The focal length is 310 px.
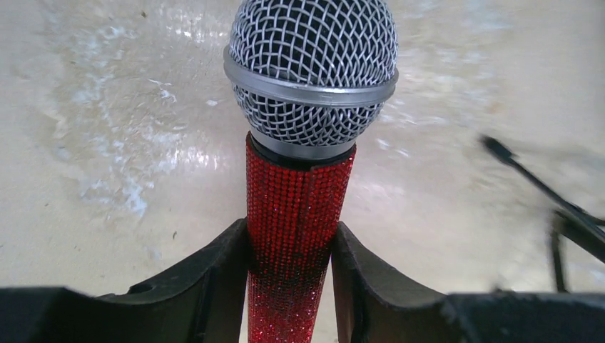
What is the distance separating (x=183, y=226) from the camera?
219 millimetres

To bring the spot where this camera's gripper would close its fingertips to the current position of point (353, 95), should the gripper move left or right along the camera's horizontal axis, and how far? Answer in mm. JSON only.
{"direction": "right", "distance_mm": 20}

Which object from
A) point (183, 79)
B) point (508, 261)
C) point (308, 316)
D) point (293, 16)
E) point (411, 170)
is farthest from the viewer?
point (508, 261)

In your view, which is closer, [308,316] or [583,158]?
[308,316]

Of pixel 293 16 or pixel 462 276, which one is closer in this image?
pixel 293 16

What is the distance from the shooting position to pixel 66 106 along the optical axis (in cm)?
17.7

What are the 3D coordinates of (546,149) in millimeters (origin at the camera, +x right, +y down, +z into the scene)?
(178, -18, 226)

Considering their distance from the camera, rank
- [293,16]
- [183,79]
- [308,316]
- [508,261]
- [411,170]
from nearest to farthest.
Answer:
[293,16] → [308,316] → [183,79] → [411,170] → [508,261]

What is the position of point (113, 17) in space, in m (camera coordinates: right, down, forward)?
(-0.103, -0.083, 0.162)

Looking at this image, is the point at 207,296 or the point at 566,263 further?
the point at 566,263

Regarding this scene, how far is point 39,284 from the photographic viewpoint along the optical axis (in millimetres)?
227

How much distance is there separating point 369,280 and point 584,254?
316 mm

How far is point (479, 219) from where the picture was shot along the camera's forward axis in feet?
0.810

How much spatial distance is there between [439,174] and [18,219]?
294 mm

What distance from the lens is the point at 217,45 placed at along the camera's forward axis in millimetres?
173

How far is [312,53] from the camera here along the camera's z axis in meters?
0.072

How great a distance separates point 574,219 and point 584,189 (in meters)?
0.044

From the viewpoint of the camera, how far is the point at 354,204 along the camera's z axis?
228 mm

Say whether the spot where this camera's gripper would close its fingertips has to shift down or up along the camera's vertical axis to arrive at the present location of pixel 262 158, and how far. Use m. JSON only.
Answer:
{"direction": "up", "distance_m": 0.029}

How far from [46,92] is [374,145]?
0.200 meters

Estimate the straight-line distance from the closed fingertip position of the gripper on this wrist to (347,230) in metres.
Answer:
0.036

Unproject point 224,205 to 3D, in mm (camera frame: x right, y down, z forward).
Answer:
(-59, 22, 216)

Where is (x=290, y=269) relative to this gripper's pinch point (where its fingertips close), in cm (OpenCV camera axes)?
(0.1, 1.2, -3.0)

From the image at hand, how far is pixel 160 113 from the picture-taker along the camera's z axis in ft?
0.606

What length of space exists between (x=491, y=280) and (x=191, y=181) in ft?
0.897

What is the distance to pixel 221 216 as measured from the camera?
0.719 ft

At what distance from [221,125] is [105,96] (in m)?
0.067
